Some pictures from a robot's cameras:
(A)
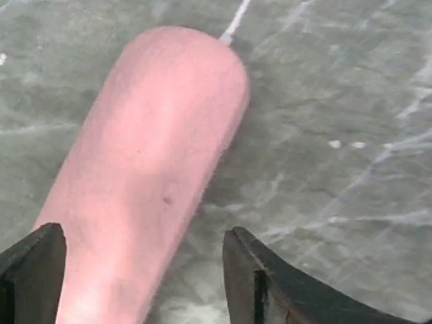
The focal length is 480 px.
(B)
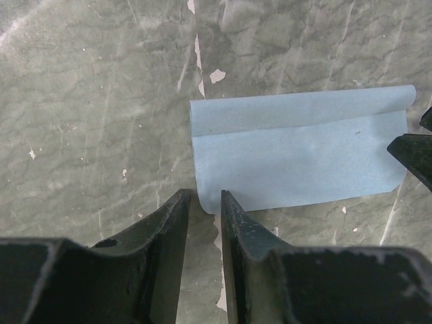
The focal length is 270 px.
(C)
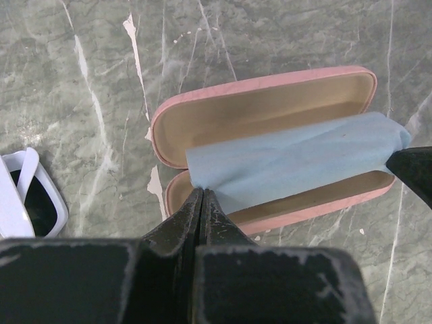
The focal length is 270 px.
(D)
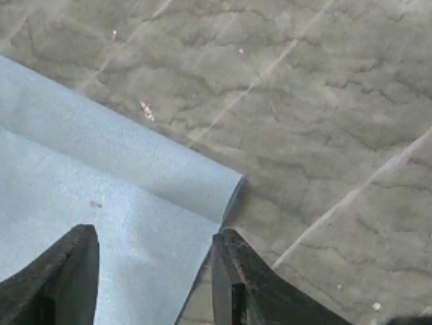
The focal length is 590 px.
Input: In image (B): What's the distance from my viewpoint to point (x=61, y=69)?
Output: From where the picture was taken, point (x=61, y=69) is about 0.131 m away.
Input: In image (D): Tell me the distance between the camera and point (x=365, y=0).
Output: Point (x=365, y=0) appears at a camera distance of 0.156 m.
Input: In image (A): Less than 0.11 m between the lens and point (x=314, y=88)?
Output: Nope.
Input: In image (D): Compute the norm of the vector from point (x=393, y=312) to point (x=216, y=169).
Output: The segment joining point (x=393, y=312) and point (x=216, y=169) has a length of 0.059 m.
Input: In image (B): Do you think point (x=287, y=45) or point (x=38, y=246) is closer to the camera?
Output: Comparing how far point (x=287, y=45) and point (x=38, y=246) are from the camera, the nearer is point (x=38, y=246).
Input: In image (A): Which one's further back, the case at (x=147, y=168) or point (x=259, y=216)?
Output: Between point (x=259, y=216) and the case at (x=147, y=168), the one that lies farther from the camera is point (x=259, y=216).
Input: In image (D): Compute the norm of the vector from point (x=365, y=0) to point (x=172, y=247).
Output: A string stretched from point (x=365, y=0) to point (x=172, y=247) would measure 0.083 m.
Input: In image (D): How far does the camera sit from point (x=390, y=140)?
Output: The distance from the camera to point (x=390, y=140) comes out to 0.154 m.
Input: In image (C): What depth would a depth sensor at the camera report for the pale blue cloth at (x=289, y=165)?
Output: The depth of the pale blue cloth at (x=289, y=165) is 0.151 m.
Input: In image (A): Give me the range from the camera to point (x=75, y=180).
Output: Along the camera's viewing axis, point (x=75, y=180) is 0.198 m out.
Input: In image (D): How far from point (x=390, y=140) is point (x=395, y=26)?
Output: The direct distance between point (x=395, y=26) and point (x=390, y=140) works out to 0.029 m.
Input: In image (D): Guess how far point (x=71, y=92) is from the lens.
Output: Measured from the camera, point (x=71, y=92) is 0.171 m away.
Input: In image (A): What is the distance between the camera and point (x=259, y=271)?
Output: The camera depth at point (x=259, y=271) is 0.110 m.
